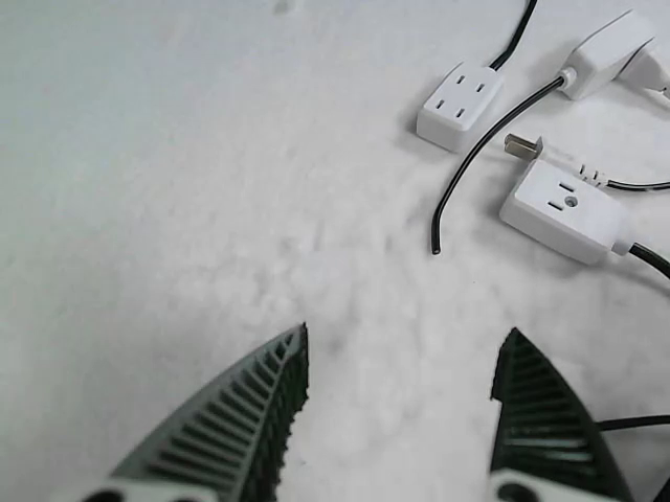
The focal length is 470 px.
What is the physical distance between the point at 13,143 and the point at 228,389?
26.6 centimetres

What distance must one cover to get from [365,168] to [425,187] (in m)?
0.034

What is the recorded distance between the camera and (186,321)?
0.717 ft

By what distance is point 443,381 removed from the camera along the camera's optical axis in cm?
19.8

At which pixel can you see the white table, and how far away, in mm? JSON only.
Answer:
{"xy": [157, 157], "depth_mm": 268}

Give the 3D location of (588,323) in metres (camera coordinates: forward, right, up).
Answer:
(0.206, 0.110, -0.031)

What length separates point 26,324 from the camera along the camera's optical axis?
0.733 ft

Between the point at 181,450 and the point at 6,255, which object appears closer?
the point at 181,450

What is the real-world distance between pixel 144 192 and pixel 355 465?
175 millimetres

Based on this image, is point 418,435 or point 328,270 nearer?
point 418,435

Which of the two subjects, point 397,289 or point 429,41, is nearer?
point 397,289

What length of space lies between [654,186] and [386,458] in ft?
0.603

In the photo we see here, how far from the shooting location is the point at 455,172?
250 mm

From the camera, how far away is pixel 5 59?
321mm

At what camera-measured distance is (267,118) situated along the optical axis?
277 mm

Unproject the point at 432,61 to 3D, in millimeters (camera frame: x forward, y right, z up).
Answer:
(290, 59, 117)

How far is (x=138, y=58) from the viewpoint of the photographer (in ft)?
1.018

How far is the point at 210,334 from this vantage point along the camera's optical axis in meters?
0.215
